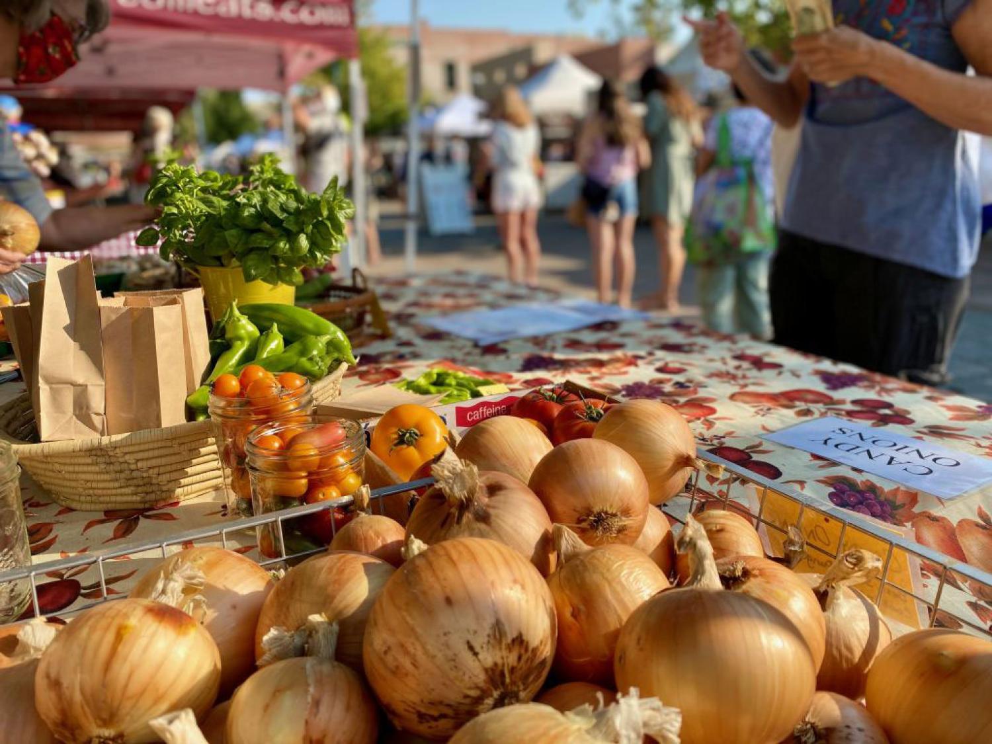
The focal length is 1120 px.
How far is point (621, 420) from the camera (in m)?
1.075
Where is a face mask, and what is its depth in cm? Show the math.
Location: (45, 53)
Edges: (17, 82), (69, 28)
Size in pixels = √((69 - 17)² + (82 - 28)²) = 75 px
Actual size ≈ 12.0 cm
Depth = focal length × actual size / size in pixels = 1120 × 12.0 / 75 = 179.2 cm
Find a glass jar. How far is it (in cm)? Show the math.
Location: (242, 426)
Edges: (227, 512), (280, 388)
Size in pixels = √((280 - 227)² + (512 - 388)²) = 135 px
Actual size ≈ 14.1 cm
Depth = focal length × actual size / size in pixels = 1120 × 14.1 / 135 = 117.0 cm
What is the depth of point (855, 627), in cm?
88.7
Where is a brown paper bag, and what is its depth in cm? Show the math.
Location: (69, 353)
Edges: (65, 260), (71, 438)
Size in pixels = √((71 - 65)² + (438 - 260)²) = 178 px
Actual size ≈ 18.8 cm
Depth = focal length × actual size / size in pixels = 1120 × 18.8 / 178 = 118.3 cm
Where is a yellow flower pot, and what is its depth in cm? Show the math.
Location: (239, 289)
Edges: (200, 282), (295, 295)
Size in pixels = √((295 - 200)² + (295 - 282)²) = 96 px
Actual size ≈ 12.9 cm
Depth = focal length × actual size / size in pixels = 1120 × 12.9 / 96 = 150.5 cm
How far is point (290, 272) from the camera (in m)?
1.465
